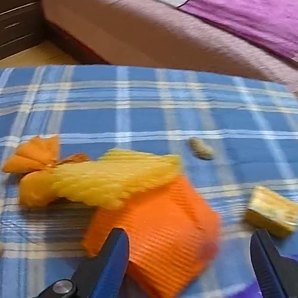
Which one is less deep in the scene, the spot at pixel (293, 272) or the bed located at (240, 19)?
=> the spot at pixel (293, 272)
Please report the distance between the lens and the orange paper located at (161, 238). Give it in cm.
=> around 14.3 centimeters
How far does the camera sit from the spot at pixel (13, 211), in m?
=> around 0.183 meters
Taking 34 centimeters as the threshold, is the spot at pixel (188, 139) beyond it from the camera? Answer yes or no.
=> no
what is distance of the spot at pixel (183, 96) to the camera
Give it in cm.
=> around 30.0 centimeters
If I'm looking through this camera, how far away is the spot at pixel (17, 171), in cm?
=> around 19.4 centimeters
